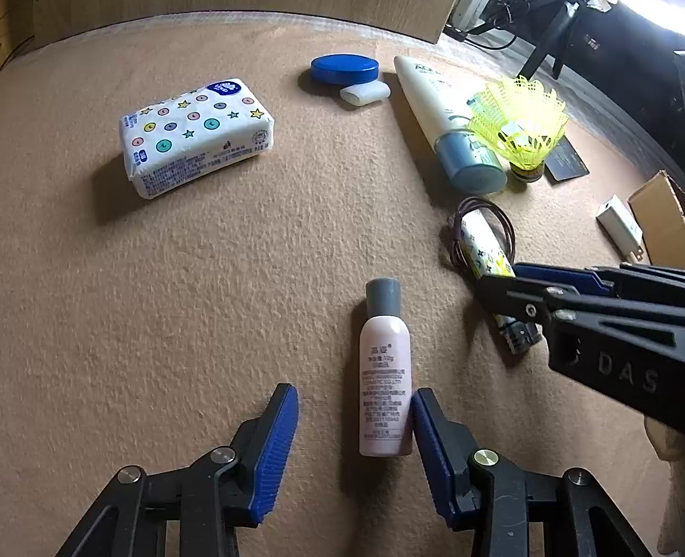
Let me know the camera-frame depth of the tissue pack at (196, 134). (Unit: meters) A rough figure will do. about 0.13 meters
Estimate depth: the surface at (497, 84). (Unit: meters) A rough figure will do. about 0.16 meters
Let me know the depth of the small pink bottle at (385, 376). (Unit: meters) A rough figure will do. about 0.11 meters
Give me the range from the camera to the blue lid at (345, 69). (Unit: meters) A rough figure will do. about 0.19 meters
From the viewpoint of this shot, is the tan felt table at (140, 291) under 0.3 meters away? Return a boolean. true
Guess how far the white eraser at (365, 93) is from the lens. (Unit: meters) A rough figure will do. about 0.19 meters
